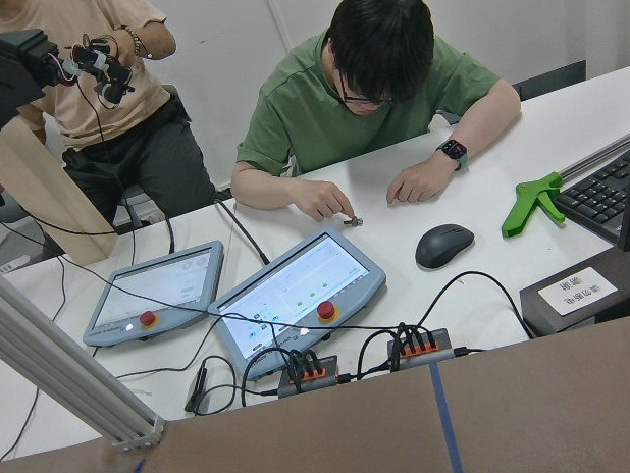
Distance from camera: which is greater, pixel column 232, row 242 or pixel column 602, row 47?
pixel column 602, row 47
Along the optical axis, what's the offset from pixel column 1, row 72 to pixel column 68, row 118, in mm?
502
What's the length of the vector from pixel column 1, row 72 to pixel column 602, row 47, in mm?
2114
What's the spatial distance between pixel column 121, row 104 and pixel column 137, row 410, in mm?
1123
What's the 3D distance pixel column 68, row 118 to pixel column 420, row 51, in mm?
1115
